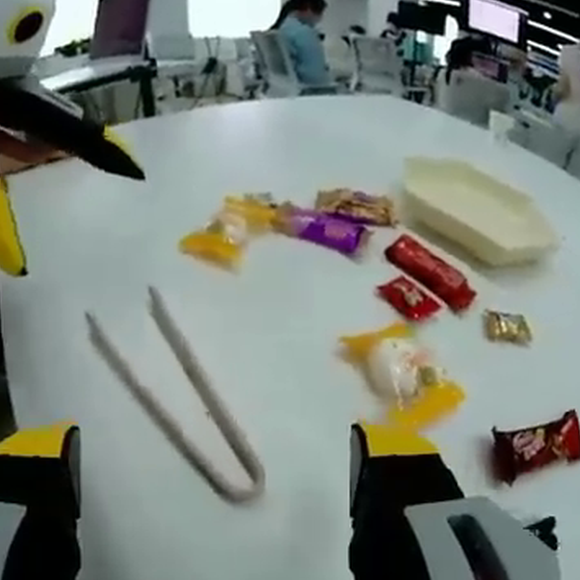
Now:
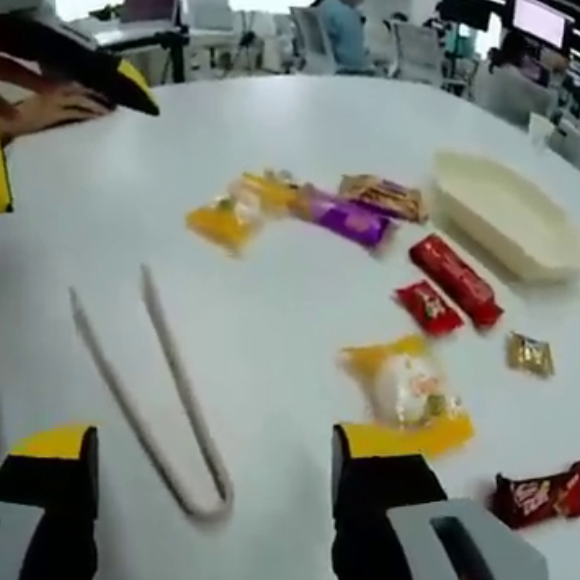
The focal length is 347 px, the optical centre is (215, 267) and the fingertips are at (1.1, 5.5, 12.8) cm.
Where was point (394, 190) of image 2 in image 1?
[365, 200]
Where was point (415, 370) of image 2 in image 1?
[402, 348]
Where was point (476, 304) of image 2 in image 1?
[450, 290]
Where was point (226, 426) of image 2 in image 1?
[246, 413]
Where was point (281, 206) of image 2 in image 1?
[265, 224]
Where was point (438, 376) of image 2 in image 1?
[424, 353]
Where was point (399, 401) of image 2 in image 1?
[394, 377]
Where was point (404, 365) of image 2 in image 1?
[391, 346]
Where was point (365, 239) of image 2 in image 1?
[344, 246]
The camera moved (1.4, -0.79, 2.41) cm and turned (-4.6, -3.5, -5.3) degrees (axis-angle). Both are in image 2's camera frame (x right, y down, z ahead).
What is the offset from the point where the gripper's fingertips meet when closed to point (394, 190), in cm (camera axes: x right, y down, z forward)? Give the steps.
Match in image 1: (365, 200)
Lens distortion: too large to triangulate
Depth ≈ 26.4 cm
Right of the camera ≈ 15.3 cm
Down from the camera ≈ -6.6 cm
Offset = (right, down, depth) − fingertips = (15.3, -6.6, 26.4) − (1.1, 5.5, 12.8) = (14.2, -12.1, 13.6) cm
Between the fingers? no
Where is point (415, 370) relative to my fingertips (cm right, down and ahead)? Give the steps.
Match in image 1: (402, 348)
Lens distortion: significant, but it mostly cancels in the depth
Without the rotation = (402, 348) rotated by (4.6, 3.5, 5.3) degrees = (419, 340)
Shift in y = 340 − 370 = -30 px
Pixels from centre = 340 − 267 = 73 px
Depth = (focal length × move down − pixels from centre × move ahead) / shift = (347 × (-0.79) − 73 × 2.41) / (-30) = (-274.13 − 175.93) / (-30) = -450.06 / (-30) = 15.0 cm
Right of the camera ≈ 10.2 cm
Down from the camera ≈ 5.2 cm
Offset = (right, down, depth) − fingertips = (10.2, 5.2, 15.0) − (1.1, 5.5, 12.8) = (9.1, -0.3, 2.2) cm
Between the fingers? no
